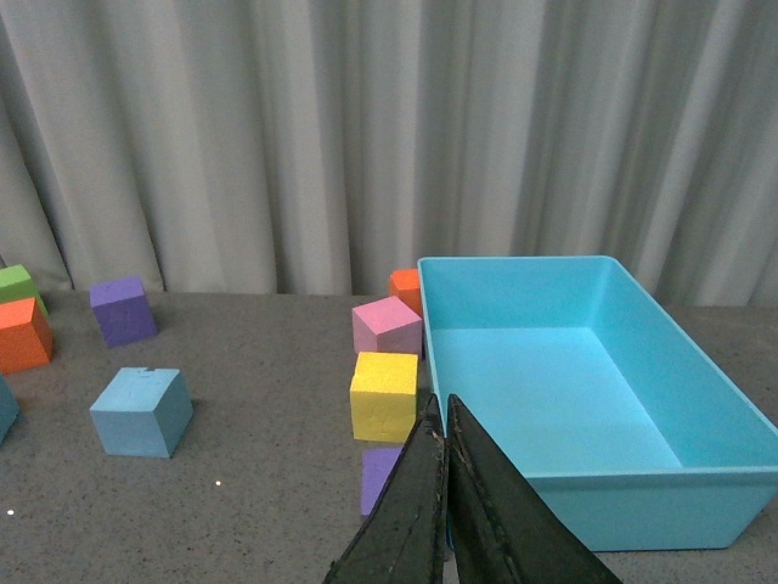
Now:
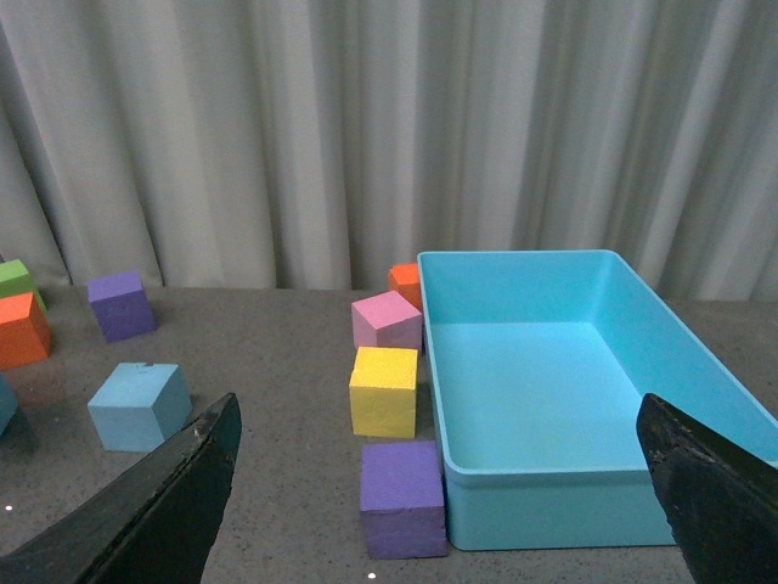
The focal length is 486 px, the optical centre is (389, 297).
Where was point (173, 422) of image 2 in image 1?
[174, 427]
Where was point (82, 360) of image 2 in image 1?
[83, 365]
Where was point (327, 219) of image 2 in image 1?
[328, 225]
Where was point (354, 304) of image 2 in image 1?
[354, 310]
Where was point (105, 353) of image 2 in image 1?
[106, 358]
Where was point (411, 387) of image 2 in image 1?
[411, 392]
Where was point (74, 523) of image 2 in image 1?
on the gripper
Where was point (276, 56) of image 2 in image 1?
[277, 64]
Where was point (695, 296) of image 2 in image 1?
[694, 301]
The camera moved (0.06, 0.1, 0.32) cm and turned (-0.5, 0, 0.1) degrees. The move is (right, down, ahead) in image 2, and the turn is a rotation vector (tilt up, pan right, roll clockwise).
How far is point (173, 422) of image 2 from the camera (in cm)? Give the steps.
Match in image 1: (174, 427)
Lens distortion: small
Without the rotation = (174, 427) rotated by (0.5, 0, -0.1) degrees = (175, 423)
Shift in x = 175 - 173 = 2 px, too small to triangulate
Depth by eye ~ 45.1 cm
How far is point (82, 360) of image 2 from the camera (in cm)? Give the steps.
Match in image 1: (83, 365)
Lens distortion: small
Without the rotation = (83, 365) rotated by (0.5, 0, -0.1) degrees = (83, 361)
Shift in x = 83 - 82 = 1 px, too small to triangulate
Depth by eye ~ 56.9 cm
